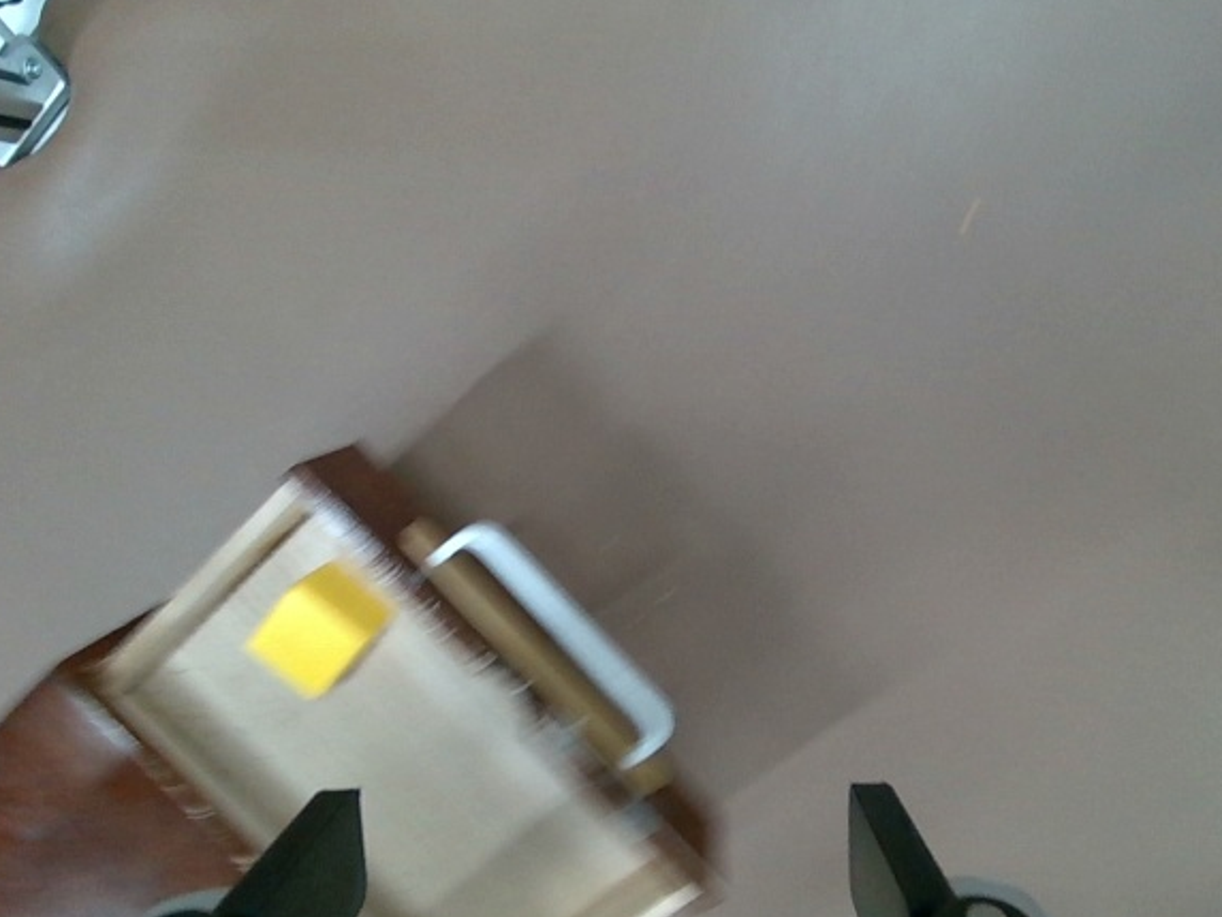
Query: Imagine someone sliding the handle over to the yellow block at (325,620). Right or left, in the image?
Result: Left
Query: Is the width of the yellow block at (325,620) under 4.5 cm?
Result: Nope
